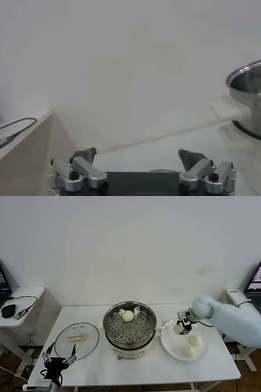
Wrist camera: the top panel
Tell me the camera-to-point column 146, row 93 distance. 70.1 cm.
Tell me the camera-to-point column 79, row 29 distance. 66.9 cm.
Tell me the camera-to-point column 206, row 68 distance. 66.6 cm.
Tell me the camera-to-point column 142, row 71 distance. 68.5 cm.
